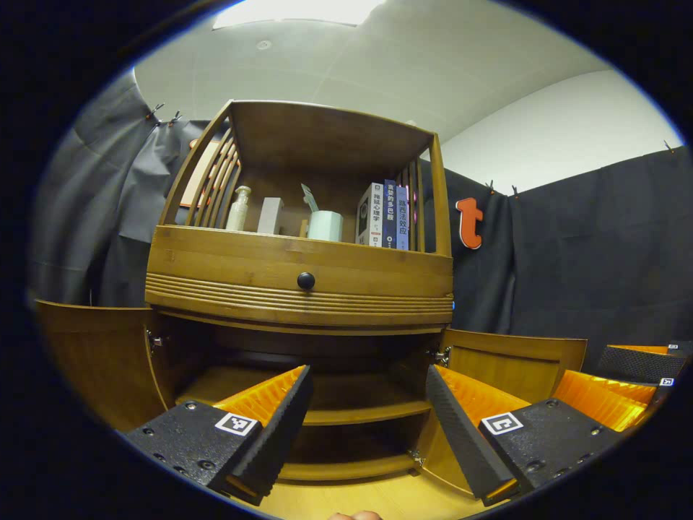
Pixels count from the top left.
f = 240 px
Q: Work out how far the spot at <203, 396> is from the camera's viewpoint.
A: I'd estimate 13.3 in.
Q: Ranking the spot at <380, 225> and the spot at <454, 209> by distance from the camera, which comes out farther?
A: The spot at <454, 209> is more distant.
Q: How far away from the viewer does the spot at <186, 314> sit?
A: 11.3 in.
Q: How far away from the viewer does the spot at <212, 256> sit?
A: It's roughly 12.3 in from the lens.
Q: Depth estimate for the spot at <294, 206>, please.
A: It's 29.7 in away.
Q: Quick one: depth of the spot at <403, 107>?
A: Approximately 61.1 in.
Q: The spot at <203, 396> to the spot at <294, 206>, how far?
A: It's about 27.0 in.
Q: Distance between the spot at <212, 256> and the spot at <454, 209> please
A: ~38.6 in
